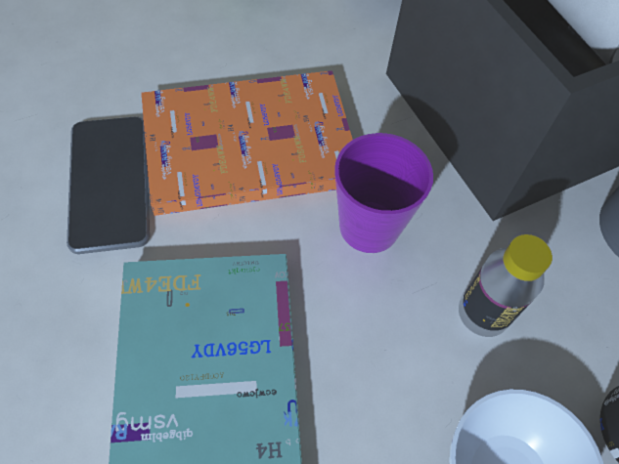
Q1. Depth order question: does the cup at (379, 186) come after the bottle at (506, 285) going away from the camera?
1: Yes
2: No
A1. 1

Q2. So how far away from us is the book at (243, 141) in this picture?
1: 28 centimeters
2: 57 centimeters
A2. 2

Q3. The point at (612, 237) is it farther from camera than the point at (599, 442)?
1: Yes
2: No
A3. 1

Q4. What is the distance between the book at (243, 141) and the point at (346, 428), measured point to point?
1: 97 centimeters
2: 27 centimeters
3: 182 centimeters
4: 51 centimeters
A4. 2

